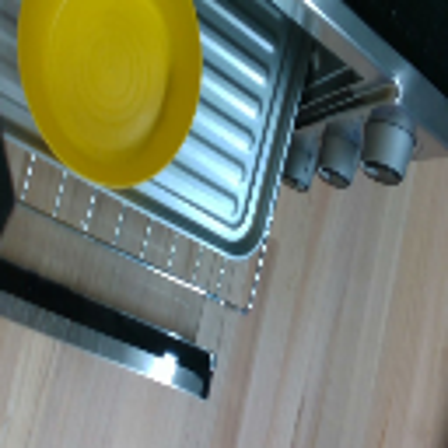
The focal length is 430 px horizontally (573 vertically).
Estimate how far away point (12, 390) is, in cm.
38.4
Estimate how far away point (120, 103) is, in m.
0.33
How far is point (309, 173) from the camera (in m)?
0.43
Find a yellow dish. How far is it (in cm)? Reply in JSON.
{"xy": [106, 89], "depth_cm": 32.3}
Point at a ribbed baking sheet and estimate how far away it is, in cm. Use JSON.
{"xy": [236, 148], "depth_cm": 36.4}
